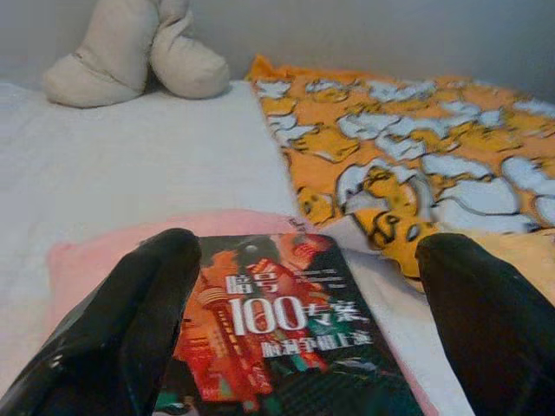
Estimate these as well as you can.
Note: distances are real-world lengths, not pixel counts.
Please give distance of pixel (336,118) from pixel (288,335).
70.0 cm

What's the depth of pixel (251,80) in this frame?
111.3 cm

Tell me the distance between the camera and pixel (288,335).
20.2 cm

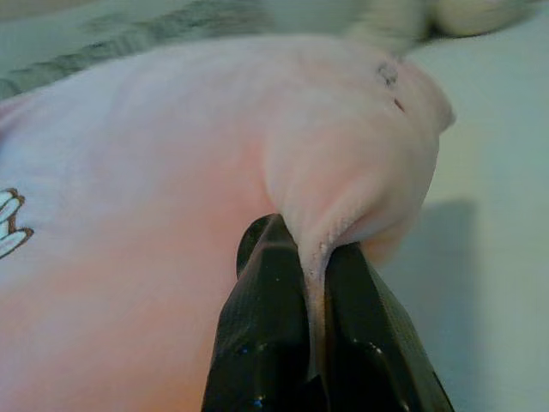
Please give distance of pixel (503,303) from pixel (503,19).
85.5 cm

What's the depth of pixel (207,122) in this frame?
14.6 cm

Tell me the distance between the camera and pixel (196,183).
12.7 cm

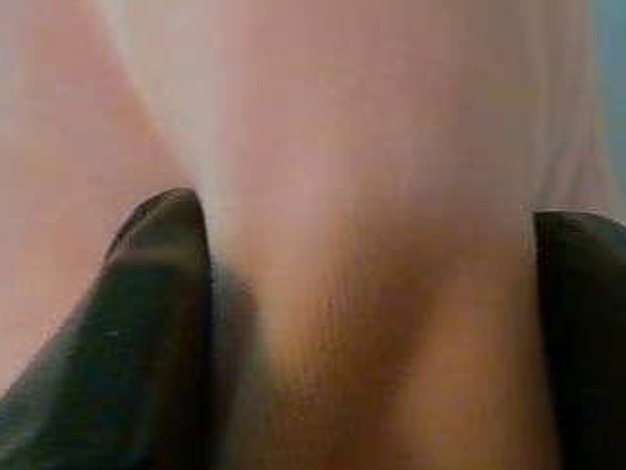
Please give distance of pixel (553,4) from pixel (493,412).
5.3 cm

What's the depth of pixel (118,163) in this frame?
10.8 cm

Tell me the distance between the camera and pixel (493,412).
7.6 cm

